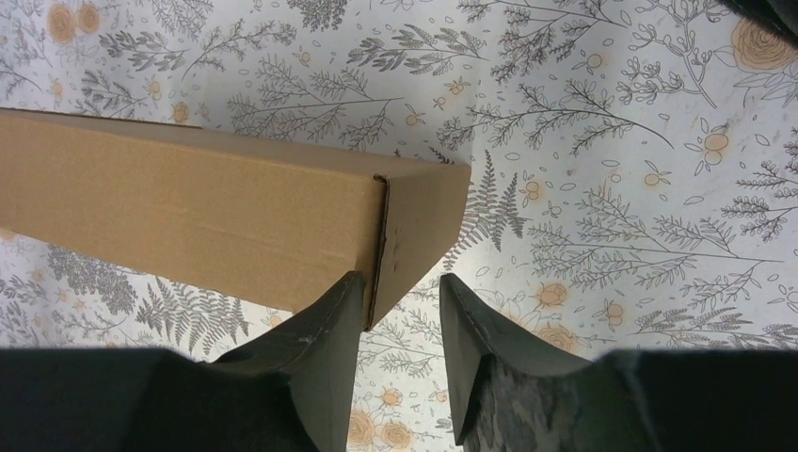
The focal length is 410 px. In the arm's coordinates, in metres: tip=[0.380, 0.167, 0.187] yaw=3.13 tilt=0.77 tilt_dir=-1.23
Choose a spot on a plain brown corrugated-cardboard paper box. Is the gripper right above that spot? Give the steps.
Plain brown corrugated-cardboard paper box: at (247, 217)
Going straight down, the gripper lands at: (476, 217)
Offset right in the picture ≈ -0.062 m
Offset up in the picture ≈ 0.022 m
Picture right, in the arm's axes = (cos(yaw), sin(yaw)) = (cos(3.13), sin(3.13)) = (-1.000, 0.012)
Picture up, in the arm's axes = (-sin(yaw), cos(yaw)) = (-0.012, -1.000)
Move = offset right · picture right + offset up · picture up = -0.062 · (-1.000, 0.012) + 0.022 · (-0.012, -1.000) = (0.062, -0.023) m
New position = tip + move = (0.380, 0.167) + (0.062, -0.023) = (0.442, 0.144) m
Length of the move = √(0.062² + (-0.023)²) = 0.066 m
Lined up (within 0.02 m)? 0.066 ≥ 0.02, so no
